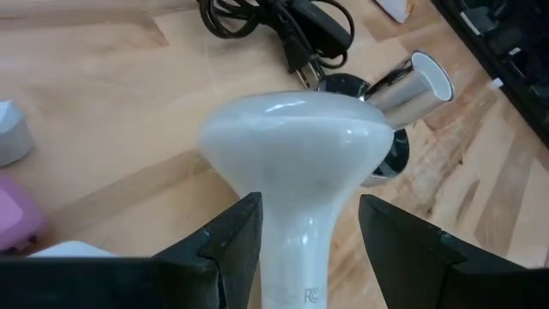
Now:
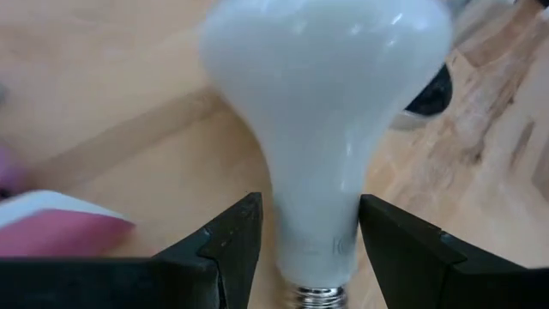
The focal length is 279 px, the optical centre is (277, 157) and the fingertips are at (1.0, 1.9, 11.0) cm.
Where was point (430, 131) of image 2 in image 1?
[389, 189]
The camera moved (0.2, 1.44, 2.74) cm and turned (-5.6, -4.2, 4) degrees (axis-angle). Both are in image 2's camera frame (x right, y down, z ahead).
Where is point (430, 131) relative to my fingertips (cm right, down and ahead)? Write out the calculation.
Same point in image 1: (389, 189)
Lens distortion: small
With the camera's turn undone = (389, 189) rotated by (5.6, 4.2, -4) degrees = (414, 153)
Disparity in y = 153 − 131 = 22 px
Pixels from centre = 153 − 157 = -4 px
Depth = (focal length × move down − pixels from centre × move ahead) ÷ disparity = (279 × 1.44 − (-4) × 2.74) ÷ 22 = (401.76 − (-10.96)) ÷ 22 = 412.72 ÷ 22 = 18.8 cm
Right of the camera = (x − centre x) × depth ÷ focal length = (430 − 277) × 18.8 ÷ 279 = 10.3 cm
Down from the camera = (y − centre y) × depth ÷ focal length = (131 − 157) × 18.8 ÷ 279 = -1.8 cm
From the fingertips = (right, down, depth) − fingertips = (10.3, -1.8, 18.8) − (1.0, 1.9, 11.0) = (9.3, -3.7, 7.8) cm
Between the fingers? no
